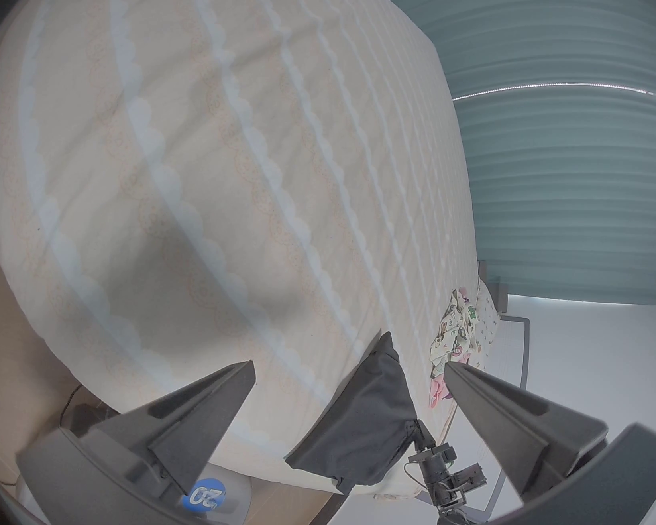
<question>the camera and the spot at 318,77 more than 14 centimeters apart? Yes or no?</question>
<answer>Yes.</answer>
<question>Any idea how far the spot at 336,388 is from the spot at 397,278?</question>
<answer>19.3 centimeters.</answer>
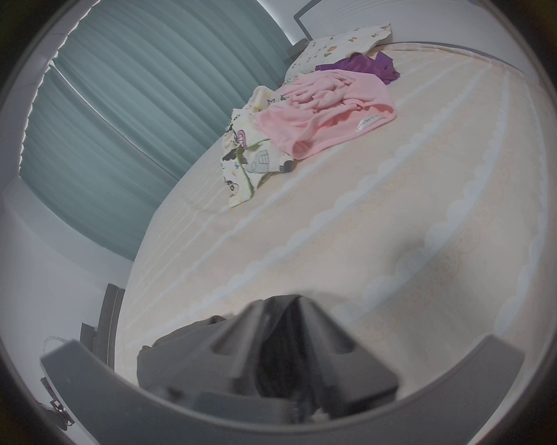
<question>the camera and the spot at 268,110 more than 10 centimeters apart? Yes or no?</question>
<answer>Yes.</answer>
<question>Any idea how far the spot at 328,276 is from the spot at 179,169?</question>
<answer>170.6 centimeters.</answer>
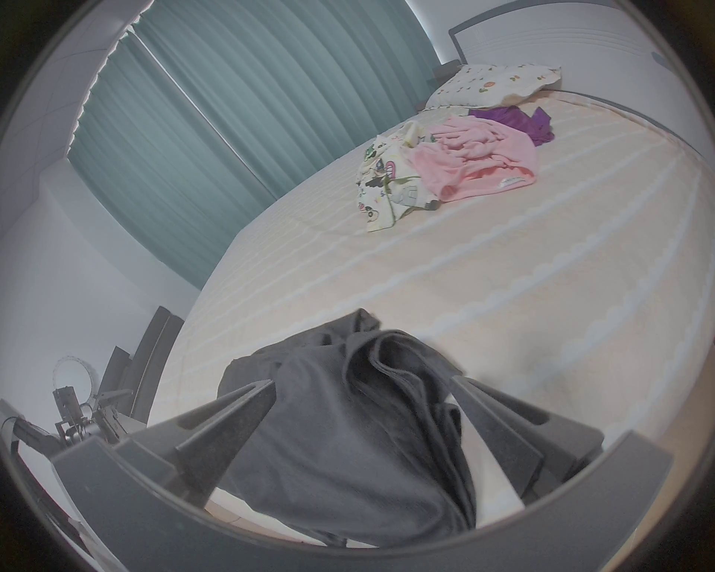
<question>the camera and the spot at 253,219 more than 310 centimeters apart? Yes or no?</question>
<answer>No.</answer>
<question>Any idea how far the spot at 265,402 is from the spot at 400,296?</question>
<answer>17.4 centimeters.</answer>
